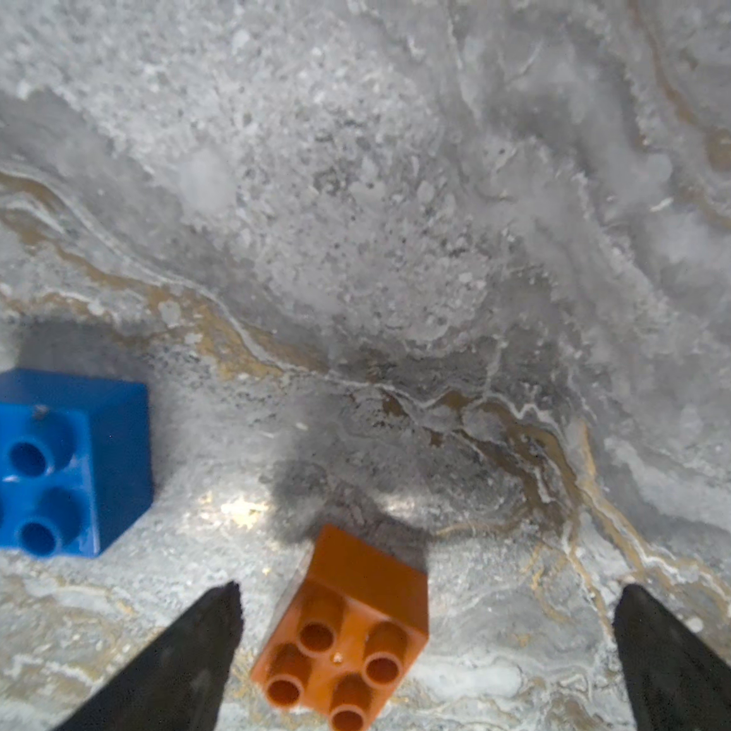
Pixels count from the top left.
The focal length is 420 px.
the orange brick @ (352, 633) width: 3.0cm.
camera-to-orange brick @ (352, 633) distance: 9.7cm.
